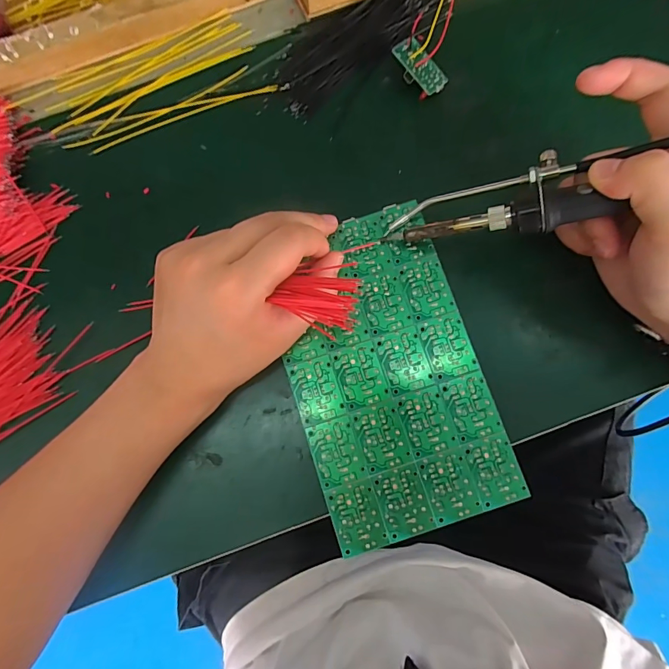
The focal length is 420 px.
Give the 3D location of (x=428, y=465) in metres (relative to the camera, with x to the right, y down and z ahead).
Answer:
(0.050, 0.070, 0.222)

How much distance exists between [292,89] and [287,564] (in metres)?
0.40

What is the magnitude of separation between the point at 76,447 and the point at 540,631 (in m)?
0.35

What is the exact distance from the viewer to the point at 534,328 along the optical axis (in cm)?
24.7

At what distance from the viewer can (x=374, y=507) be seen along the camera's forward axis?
0.22m

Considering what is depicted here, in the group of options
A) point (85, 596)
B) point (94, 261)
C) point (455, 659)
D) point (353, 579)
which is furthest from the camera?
point (353, 579)

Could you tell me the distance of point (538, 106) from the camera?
269mm

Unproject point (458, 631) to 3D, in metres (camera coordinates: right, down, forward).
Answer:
(0.093, 0.223, 0.313)

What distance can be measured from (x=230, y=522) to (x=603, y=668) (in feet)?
1.03

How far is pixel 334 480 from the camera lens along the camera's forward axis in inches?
8.75

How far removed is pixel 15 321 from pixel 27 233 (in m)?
0.06

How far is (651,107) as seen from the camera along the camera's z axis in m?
0.20

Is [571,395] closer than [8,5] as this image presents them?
Yes

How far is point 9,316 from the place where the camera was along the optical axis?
0.25 metres

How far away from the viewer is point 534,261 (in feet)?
0.80

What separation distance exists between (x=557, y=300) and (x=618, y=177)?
0.08m

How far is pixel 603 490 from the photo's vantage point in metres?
0.43

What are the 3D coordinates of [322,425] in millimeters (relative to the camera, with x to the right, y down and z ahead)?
(-7, 50, 228)

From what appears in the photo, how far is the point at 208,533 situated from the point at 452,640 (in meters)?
0.21

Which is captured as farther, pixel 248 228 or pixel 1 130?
pixel 1 130

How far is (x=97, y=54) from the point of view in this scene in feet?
0.90

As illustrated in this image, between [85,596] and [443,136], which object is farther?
[443,136]

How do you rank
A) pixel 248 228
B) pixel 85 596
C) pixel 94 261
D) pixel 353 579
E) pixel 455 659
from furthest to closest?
pixel 353 579
pixel 455 659
pixel 94 261
pixel 85 596
pixel 248 228
